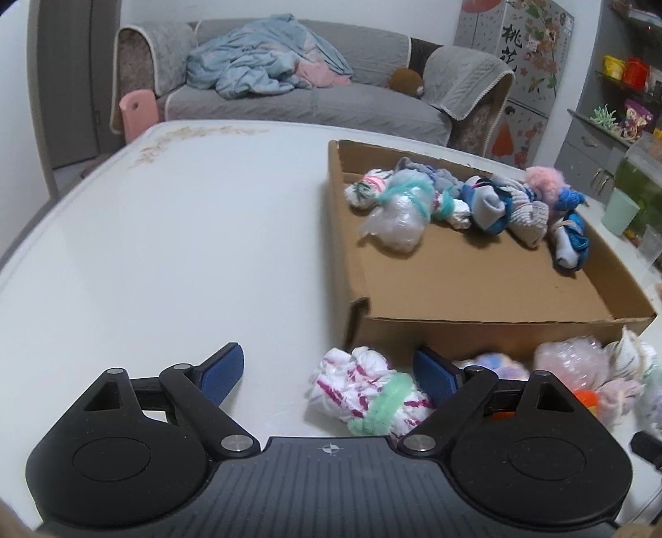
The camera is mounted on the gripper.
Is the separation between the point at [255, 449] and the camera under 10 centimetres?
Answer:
Yes.
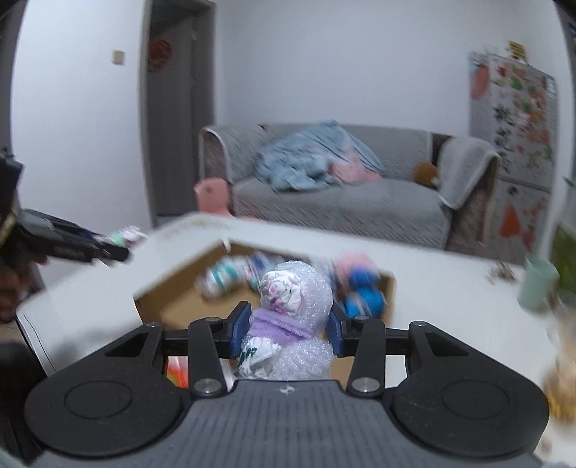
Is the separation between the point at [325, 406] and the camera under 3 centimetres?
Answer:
No.
